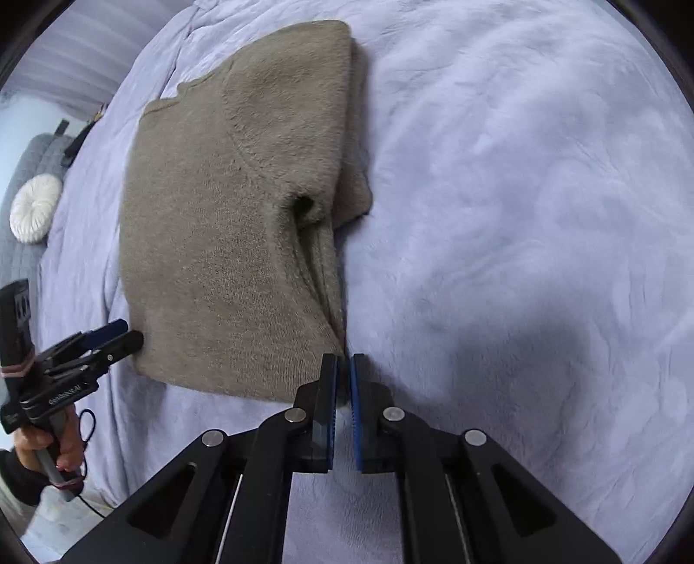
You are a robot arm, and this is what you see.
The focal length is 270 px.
1. distance from camera to the spot at pixel <304, 202>, in mm?
~129 millimetres
2. Please tell me the depth of the spot at pixel <357, 288> as seen from the camera. I need it in mm.
~130 millimetres
3. Find the real distance, not the image one, between the spot at pixel <357, 288> and the spot at pixel <304, 202>. I need it in mm.
~51 millimetres
4. I'd like to know the distance between the spot at pixel <234, 210> and the spot at pixel <136, 281>. I need it in mm.
~110 millimetres
5. From this vantage point, how far off is the spot at pixel <509, 205>, in mm?
~103 millimetres
6. Ranking the spot at pixel <534, 403> and the spot at pixel <136, 281> by distance from the camera, which comes out farther?
the spot at pixel <136, 281>
